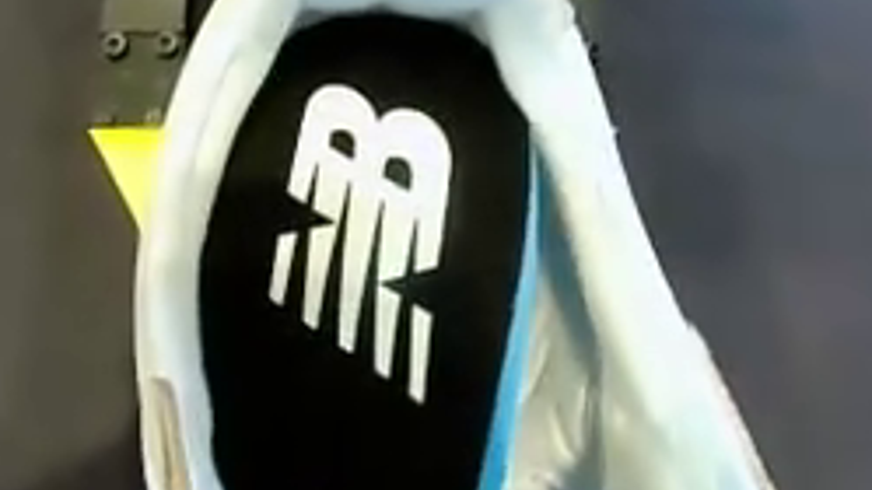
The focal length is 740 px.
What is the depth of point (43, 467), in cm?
16.8
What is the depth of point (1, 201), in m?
0.181
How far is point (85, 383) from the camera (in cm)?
17.6
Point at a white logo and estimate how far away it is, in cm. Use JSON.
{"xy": [376, 187], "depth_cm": 12.1}
